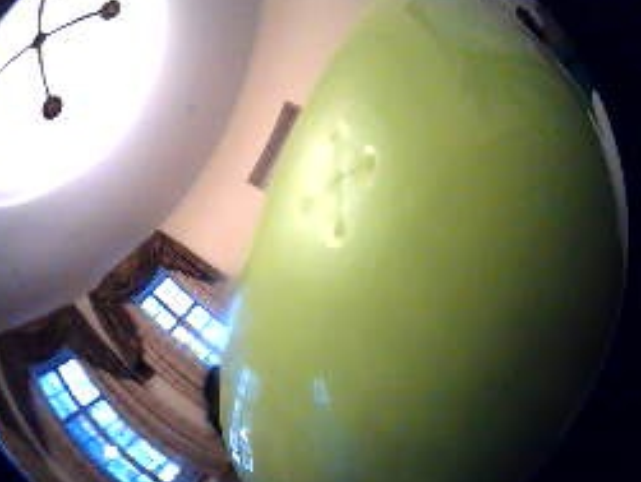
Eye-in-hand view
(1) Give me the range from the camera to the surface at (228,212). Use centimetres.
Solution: roughly 291.8 cm
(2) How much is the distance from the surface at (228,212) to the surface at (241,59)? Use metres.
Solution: roughly 2.590 m
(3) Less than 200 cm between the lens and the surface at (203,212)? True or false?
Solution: false
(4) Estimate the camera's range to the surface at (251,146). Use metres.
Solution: roughly 3.024 m
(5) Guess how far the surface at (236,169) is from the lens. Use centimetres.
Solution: roughly 303.2 cm
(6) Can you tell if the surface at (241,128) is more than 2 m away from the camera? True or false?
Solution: true
